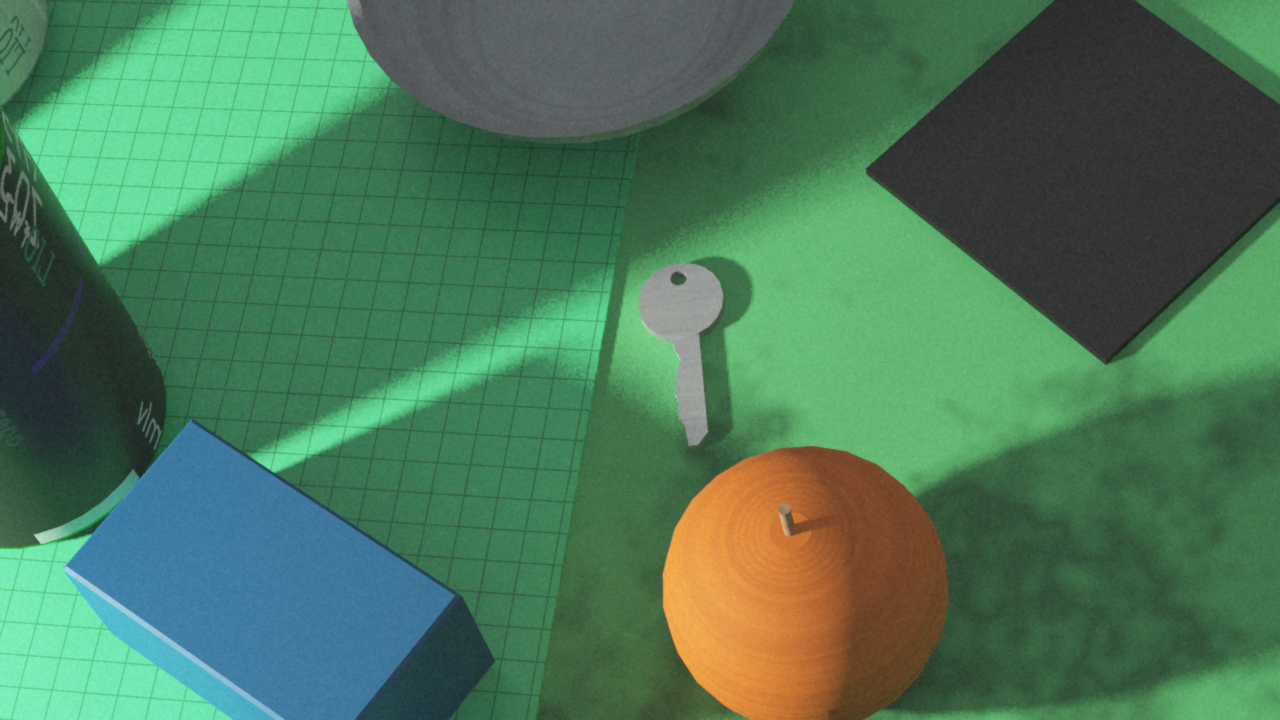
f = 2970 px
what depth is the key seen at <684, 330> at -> 700 mm
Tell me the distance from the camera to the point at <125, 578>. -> 651 mm
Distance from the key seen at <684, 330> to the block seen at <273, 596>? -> 121 mm
